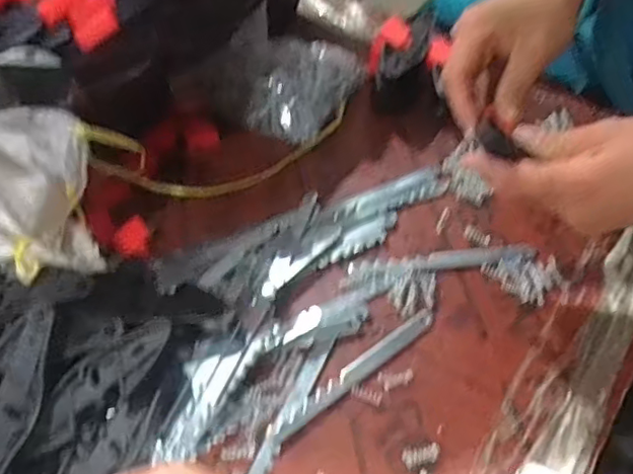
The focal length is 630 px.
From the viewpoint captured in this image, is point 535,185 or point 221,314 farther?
point 221,314

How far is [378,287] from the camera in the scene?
1.584ft

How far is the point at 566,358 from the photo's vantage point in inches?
17.47

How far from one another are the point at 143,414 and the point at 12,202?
18.4cm

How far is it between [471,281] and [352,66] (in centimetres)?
27.5

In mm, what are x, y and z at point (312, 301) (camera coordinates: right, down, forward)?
(-3, 49, 477)

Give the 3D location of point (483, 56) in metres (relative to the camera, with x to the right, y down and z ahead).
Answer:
(0.112, -0.121, 0.419)

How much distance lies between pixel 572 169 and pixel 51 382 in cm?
34.7

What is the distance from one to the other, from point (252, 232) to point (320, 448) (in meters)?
0.19

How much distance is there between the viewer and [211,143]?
0.61 meters

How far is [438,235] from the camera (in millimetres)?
518

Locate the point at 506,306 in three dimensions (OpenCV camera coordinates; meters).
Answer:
(0.143, 0.052, 0.470)

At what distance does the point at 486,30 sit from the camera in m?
0.41

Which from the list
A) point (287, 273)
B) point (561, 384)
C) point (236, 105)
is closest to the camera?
point (561, 384)

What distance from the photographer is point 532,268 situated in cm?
48.6

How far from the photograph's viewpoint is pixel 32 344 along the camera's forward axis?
0.41 meters

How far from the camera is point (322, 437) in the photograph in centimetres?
41.3

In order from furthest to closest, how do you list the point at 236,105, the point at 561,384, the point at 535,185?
the point at 236,105
the point at 561,384
the point at 535,185

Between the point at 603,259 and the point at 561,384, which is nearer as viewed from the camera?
the point at 561,384

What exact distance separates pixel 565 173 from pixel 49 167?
1.159ft

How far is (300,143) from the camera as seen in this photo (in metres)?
0.58

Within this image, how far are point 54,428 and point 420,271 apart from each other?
28.0cm

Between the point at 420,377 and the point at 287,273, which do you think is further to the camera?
the point at 287,273
